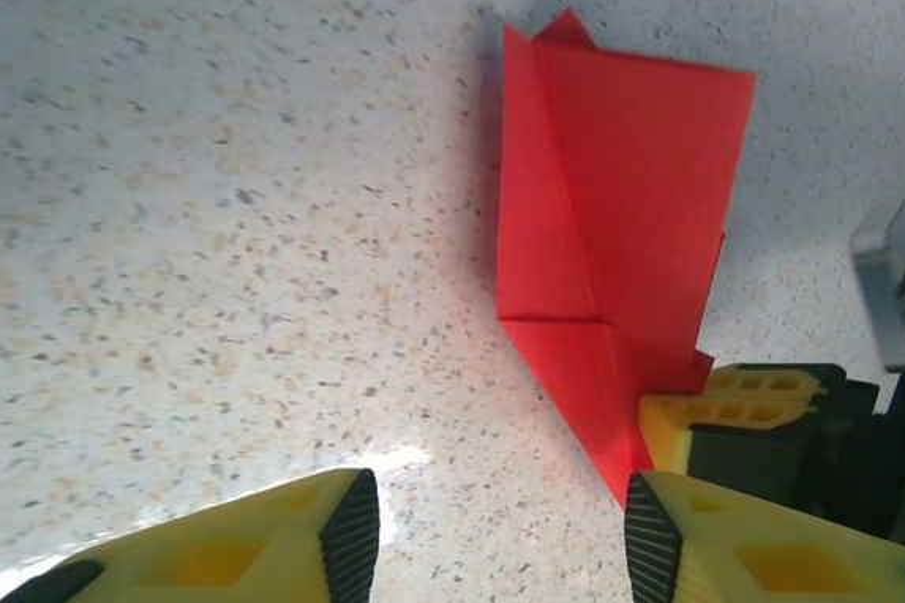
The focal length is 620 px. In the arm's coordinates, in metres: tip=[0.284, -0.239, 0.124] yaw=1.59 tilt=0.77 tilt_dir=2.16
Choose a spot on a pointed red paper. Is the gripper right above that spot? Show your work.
Pointed red paper: at (621, 141)
Spot straight below the gripper: (261, 362)
Error right in the picture ≈ 0.105 m
Error up in the picture ≈ 0.068 m
Picture right, in the arm's axes = (cos(yaw), sin(yaw)) = (cos(1.59), sin(1.59)) = (-0.019, 1.000)
Picture up, in the arm's axes = (-sin(yaw), cos(yaw)) = (-1.000, -0.019)
Move = error right × picture right + error up × picture up = 0.105 × (-0.019, 1.000) + 0.068 × (-1.000, -0.019) = (-0.070, 0.104) m
Goal = tip + move = (0.284, -0.239) + (-0.070, 0.104) = (0.214, -0.135) m
Length of the move = √((-0.070)² + 0.104²) = 0.125 m
Lined up (within 0.02 m)? 0.125 ≥ 0.02, so no
